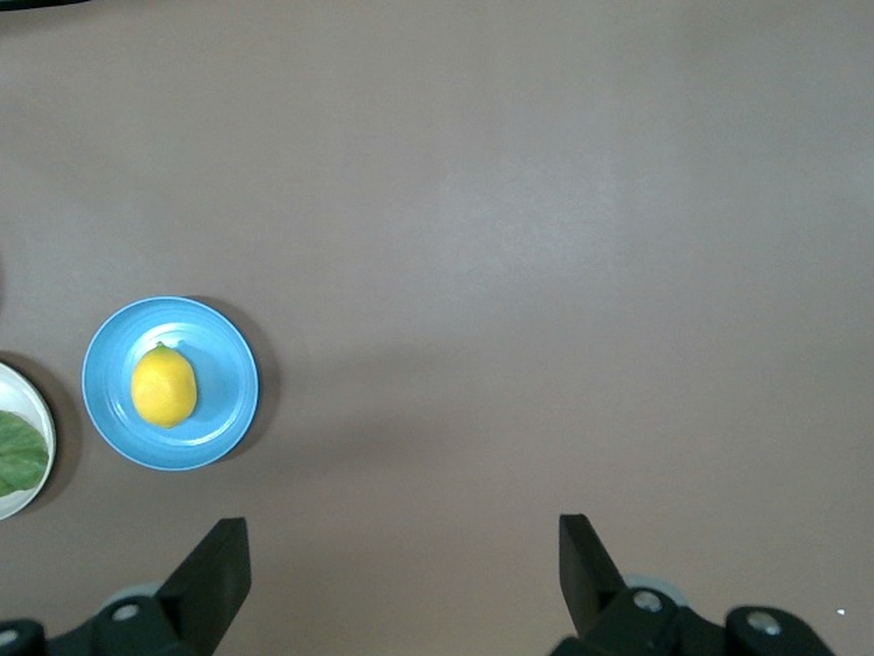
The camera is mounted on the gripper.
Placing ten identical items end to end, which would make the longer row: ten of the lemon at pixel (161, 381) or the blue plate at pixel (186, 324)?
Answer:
the blue plate
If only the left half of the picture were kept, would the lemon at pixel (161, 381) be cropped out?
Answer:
no
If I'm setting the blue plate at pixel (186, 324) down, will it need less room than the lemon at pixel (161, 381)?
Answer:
no
